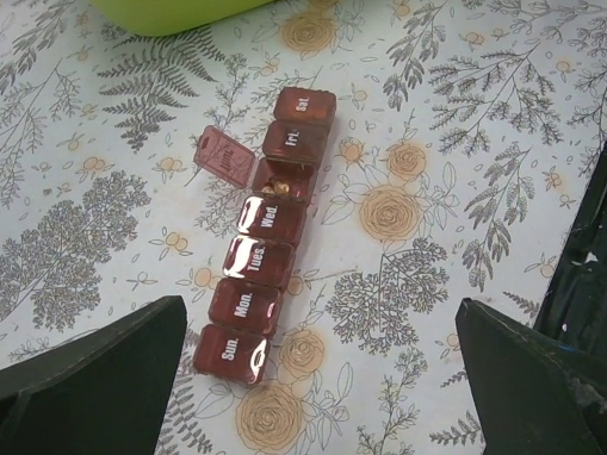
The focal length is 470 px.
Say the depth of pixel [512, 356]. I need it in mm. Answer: About 103 millimeters
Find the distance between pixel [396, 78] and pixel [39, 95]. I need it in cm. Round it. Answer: About 28 centimeters
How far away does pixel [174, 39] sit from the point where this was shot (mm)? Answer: About 396 millimeters
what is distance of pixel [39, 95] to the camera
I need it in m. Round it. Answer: About 0.39 meters
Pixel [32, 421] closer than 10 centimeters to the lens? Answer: Yes
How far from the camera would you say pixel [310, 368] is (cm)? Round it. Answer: About 27 centimeters
